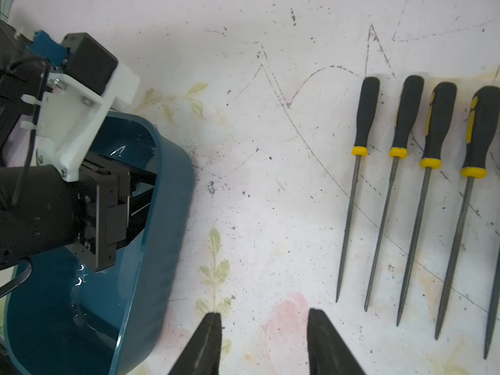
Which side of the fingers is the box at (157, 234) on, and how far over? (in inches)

3.6 inches to the left

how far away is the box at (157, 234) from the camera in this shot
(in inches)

8.5 inches

